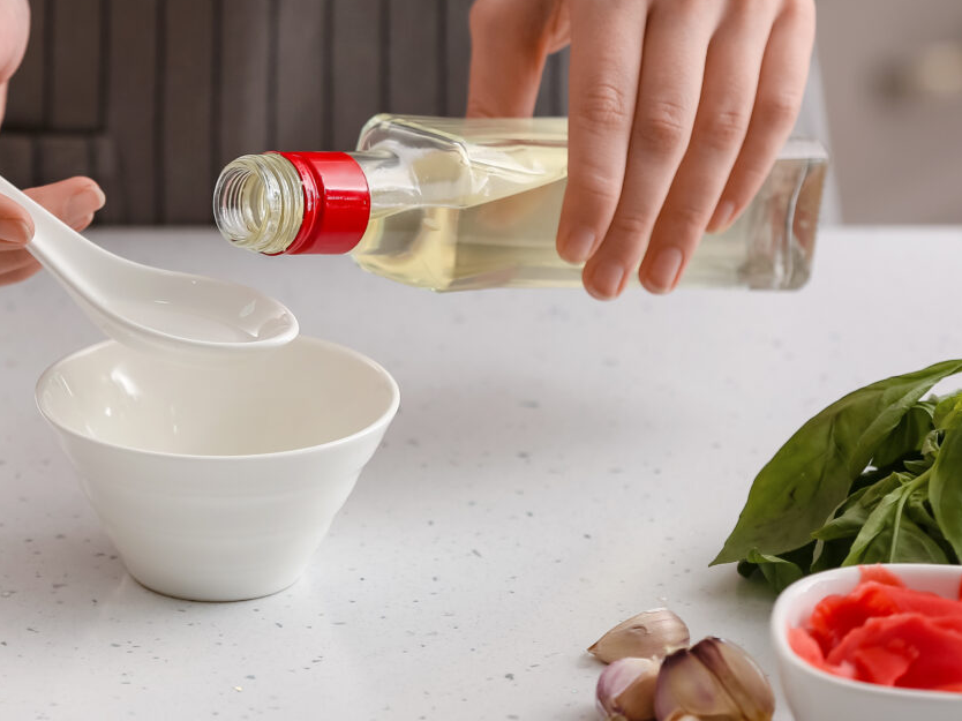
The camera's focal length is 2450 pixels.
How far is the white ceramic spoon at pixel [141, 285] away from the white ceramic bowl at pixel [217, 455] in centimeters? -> Roughly 6.1 cm.
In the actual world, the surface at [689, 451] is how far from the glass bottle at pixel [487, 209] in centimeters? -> Roughly 11.2 cm.
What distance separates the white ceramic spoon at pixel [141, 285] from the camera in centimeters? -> Roughly 80.4 cm.
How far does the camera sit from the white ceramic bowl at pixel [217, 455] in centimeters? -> Roughly 78.9 cm.
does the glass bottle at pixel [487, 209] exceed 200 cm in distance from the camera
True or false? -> False.
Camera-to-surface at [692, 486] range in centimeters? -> Roughly 83.5 cm.
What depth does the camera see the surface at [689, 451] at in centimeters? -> Roughly 86.5 cm.
